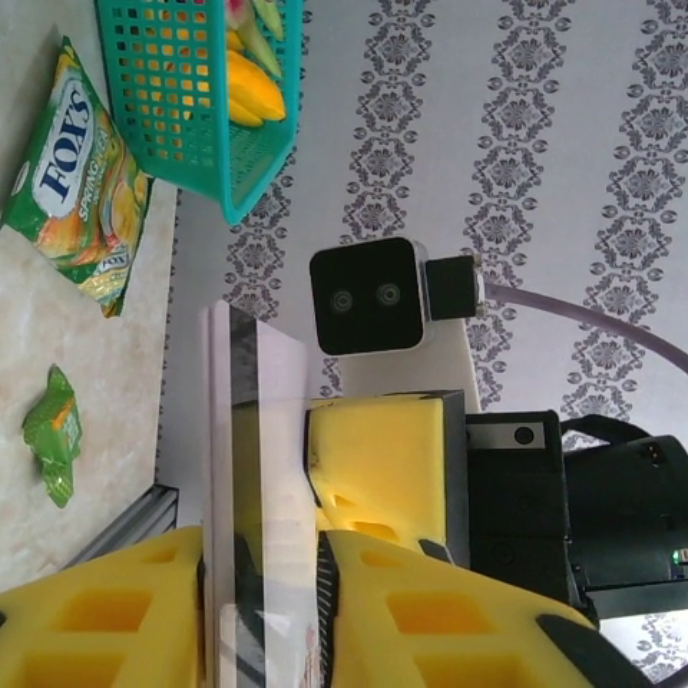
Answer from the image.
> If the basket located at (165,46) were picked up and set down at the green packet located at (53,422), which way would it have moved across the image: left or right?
left
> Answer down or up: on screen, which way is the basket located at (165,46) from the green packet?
up
